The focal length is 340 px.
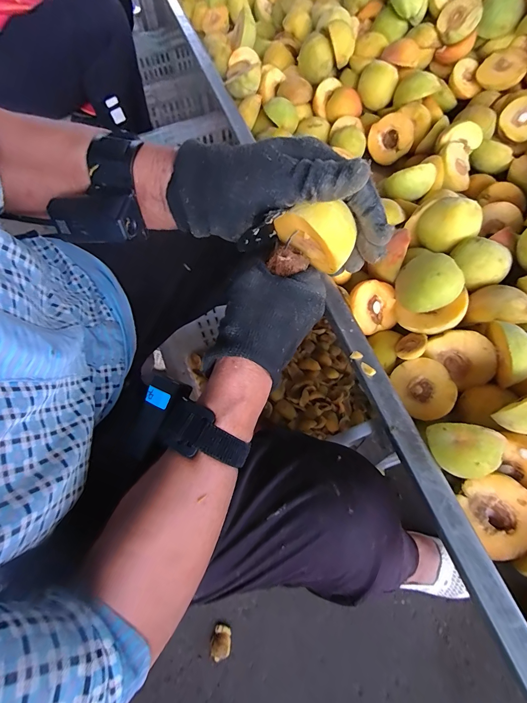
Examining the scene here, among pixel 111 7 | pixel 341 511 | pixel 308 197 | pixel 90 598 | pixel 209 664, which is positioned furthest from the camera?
pixel 111 7

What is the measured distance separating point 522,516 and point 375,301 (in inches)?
8.73

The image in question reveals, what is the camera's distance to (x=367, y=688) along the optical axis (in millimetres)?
548

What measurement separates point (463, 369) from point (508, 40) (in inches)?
21.84

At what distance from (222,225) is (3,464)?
0.723 feet

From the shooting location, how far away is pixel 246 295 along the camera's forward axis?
26.8 cm

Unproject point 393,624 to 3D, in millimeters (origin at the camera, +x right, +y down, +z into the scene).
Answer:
(228, 482, 592)

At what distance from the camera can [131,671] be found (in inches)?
7.59

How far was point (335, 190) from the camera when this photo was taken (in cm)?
23.3

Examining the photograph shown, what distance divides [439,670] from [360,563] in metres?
0.509

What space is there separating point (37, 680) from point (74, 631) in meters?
0.024

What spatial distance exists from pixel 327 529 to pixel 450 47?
0.707m

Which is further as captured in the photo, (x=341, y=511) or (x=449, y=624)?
(x=449, y=624)

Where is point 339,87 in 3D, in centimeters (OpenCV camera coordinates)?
(12.2, -42.5, 54.0)

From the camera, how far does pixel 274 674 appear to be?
0.558 meters

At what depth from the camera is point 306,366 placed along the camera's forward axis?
0.714 m

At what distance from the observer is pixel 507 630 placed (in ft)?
0.744

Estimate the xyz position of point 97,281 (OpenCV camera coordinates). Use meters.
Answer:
(-0.191, -0.080, 0.385)

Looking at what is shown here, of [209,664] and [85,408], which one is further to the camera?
[209,664]

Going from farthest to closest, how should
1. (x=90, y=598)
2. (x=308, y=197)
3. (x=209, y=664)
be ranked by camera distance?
(x=209, y=664) > (x=308, y=197) > (x=90, y=598)

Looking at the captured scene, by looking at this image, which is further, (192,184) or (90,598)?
(192,184)

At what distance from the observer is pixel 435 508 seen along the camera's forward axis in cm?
26.2

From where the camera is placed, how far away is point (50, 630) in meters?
0.169
